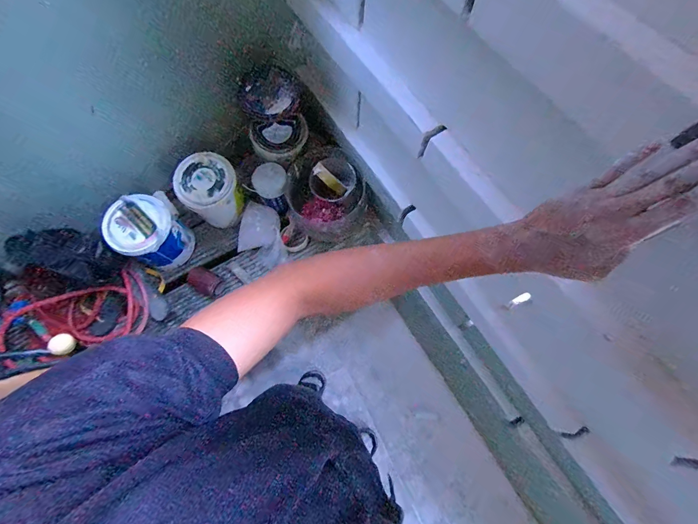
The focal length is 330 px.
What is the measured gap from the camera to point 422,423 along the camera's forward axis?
55.75 inches

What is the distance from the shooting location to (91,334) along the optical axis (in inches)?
40.12

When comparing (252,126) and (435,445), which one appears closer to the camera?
(252,126)

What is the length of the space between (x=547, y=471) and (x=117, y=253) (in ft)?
5.396

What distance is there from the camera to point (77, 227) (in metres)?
0.949

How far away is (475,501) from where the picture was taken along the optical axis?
1.325 m

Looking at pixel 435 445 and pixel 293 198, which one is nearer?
pixel 293 198

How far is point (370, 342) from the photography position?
1547 mm

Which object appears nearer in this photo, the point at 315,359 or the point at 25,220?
the point at 25,220

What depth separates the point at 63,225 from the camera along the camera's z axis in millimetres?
927

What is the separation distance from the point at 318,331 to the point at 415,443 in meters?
0.632

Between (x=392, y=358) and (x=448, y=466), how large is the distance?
482mm

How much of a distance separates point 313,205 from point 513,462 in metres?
1.265

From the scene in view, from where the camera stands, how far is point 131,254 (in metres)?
0.956

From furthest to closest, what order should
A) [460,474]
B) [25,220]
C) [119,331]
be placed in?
[460,474] > [119,331] > [25,220]

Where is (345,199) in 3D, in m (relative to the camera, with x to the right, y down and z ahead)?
(-0.011, -0.199, 1.039)

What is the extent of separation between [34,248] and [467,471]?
5.552ft

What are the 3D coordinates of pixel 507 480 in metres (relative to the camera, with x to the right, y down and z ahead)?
(0.629, 0.867, 1.310)

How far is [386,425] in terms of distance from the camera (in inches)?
56.55

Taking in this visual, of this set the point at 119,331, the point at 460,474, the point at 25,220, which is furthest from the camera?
the point at 460,474

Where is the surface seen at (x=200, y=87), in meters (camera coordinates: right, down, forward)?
(-0.380, -0.444, 0.833)

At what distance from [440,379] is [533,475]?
459mm

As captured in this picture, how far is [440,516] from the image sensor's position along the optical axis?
133.2 centimetres
